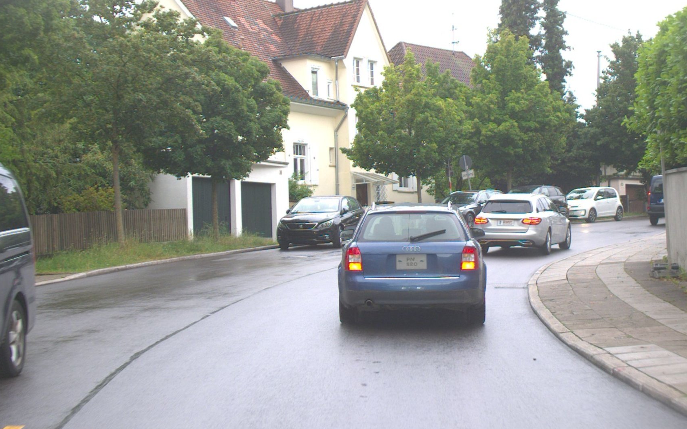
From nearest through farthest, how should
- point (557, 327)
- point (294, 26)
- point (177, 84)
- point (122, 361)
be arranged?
point (122, 361)
point (557, 327)
point (177, 84)
point (294, 26)

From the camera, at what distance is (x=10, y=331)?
11.2 m

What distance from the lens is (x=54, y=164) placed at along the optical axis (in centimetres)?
3808

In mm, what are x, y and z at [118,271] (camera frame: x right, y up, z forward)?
(-4728, -1186, 29188)

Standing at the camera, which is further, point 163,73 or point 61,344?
point 163,73

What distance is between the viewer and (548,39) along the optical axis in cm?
6787

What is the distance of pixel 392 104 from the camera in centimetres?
5182

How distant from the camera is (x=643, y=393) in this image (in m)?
11.1

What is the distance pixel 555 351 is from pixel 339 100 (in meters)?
43.4

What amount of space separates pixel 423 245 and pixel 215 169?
22.3 meters

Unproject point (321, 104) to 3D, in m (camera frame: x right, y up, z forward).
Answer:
(-0.87, 4.40, 55.78)

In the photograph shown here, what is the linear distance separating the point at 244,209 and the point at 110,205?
7.74 meters

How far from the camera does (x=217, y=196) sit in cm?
4584

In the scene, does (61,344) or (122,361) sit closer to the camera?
(122,361)

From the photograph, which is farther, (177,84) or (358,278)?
(177,84)

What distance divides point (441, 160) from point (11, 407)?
41.1m

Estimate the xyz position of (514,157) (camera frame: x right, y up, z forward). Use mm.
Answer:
(7023, 2346, 56757)

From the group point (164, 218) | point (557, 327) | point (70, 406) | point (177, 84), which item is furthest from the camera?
point (164, 218)

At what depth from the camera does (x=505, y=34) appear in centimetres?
5812

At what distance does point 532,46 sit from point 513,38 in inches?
35.7

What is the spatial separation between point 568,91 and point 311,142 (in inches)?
686

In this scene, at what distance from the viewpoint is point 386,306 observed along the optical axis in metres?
15.3

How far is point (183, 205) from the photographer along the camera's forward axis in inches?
1753
